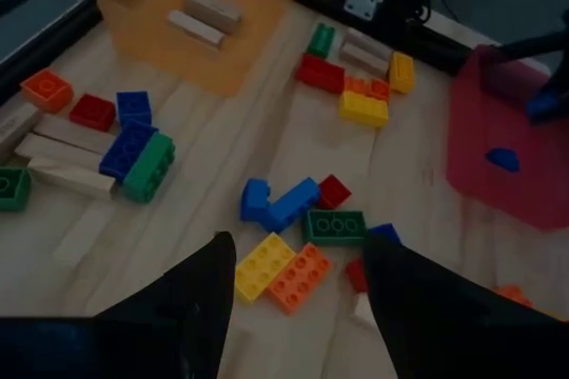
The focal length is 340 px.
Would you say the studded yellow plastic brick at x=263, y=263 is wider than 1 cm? yep
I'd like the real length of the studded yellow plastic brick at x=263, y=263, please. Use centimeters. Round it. Roughly 6 cm at its longest.
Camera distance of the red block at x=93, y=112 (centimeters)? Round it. Close to 34 cm.
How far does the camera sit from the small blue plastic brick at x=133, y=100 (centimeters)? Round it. The depth is 36 cm.
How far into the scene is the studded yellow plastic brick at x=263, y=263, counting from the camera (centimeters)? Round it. Depth: 31 cm.
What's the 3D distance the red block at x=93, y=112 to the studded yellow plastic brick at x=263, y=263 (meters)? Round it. The distance is about 0.23 m.
